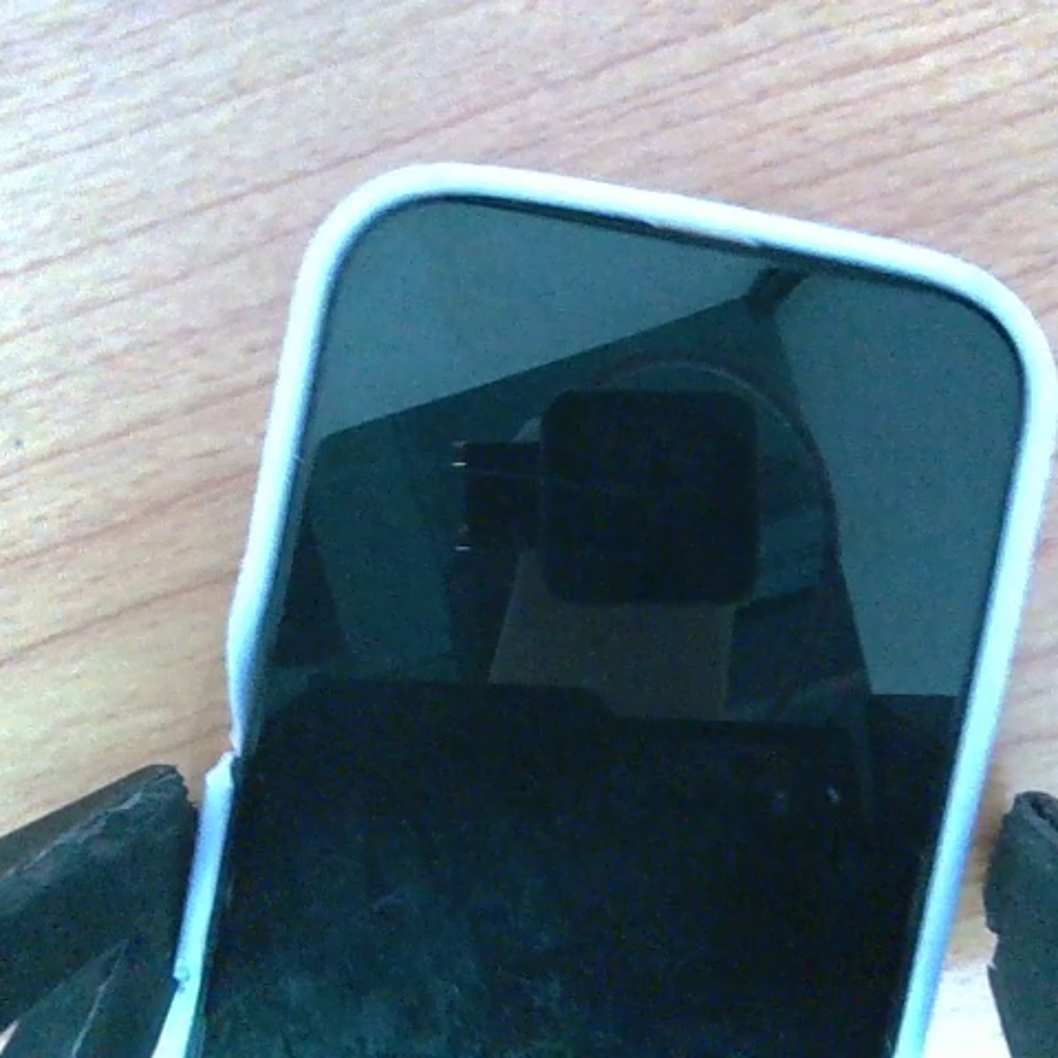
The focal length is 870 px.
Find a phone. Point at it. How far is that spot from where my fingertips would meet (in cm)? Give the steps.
Where the fingertips would meet: at (603, 818), depth ≈ 9.6 cm
Phone: at (646, 508), depth ≈ 9.0 cm
Forward = object depth - fingertip depth = 9.0 - 9.6 = -0.6 cm
Right of the fingertips ≈ 0.4 cm
Down from the fingertips ≈ -3.4 cm
Distance = √(forward² + right² + down²) = √((-0.6)² + 0.4² + (-3.4)²) = 3.5 cm
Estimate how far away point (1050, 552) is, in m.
0.095
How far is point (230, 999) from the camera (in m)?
0.090
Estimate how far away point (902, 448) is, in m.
0.090
